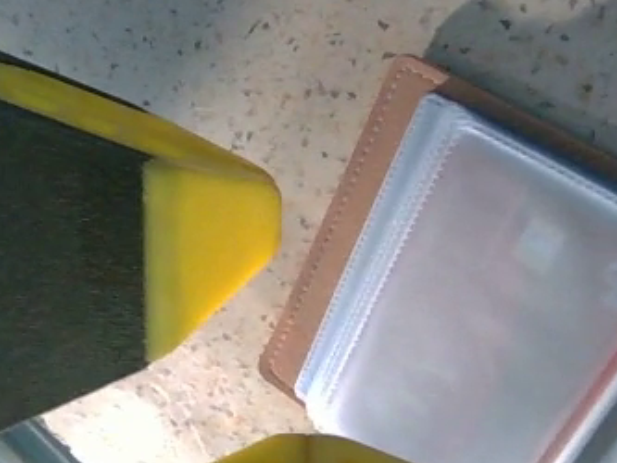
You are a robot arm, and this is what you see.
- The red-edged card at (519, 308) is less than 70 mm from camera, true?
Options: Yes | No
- No
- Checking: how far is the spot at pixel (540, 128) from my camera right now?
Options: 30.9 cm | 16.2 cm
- 16.2 cm
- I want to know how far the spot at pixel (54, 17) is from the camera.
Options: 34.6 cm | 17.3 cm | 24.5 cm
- 24.5 cm
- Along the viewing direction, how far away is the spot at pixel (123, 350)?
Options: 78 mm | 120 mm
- 120 mm
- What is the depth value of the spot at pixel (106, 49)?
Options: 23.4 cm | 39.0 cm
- 23.4 cm
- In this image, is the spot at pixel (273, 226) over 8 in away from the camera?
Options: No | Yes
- No
